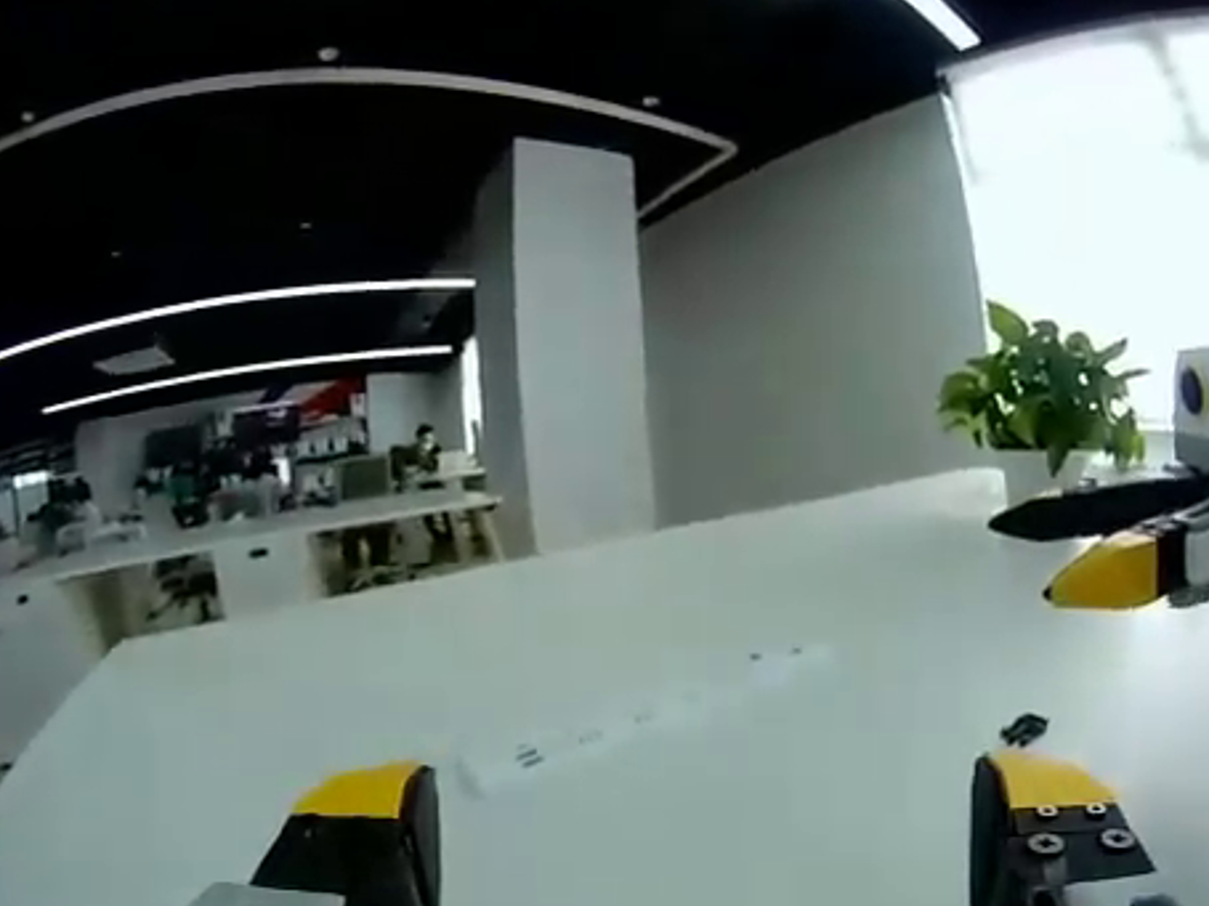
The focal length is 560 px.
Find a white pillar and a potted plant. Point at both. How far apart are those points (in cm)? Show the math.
White pillar: at (554, 253), depth ≈ 257.1 cm
Potted plant: at (1045, 399), depth ≈ 67.6 cm
Gap in the image plane ≈ 161.7 cm
Depth gap = 257.1 - 67.6 = 189.5 cm
Total distance = sqrt(gap in the image plane^2 + depth gap^2) = sqrt(161.7^2 + 189.5^2) = 249.1 cm
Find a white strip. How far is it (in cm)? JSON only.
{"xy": [402, 352], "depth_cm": 469.3}
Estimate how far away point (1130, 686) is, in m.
0.27
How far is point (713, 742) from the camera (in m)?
0.30
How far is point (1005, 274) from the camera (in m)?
1.92
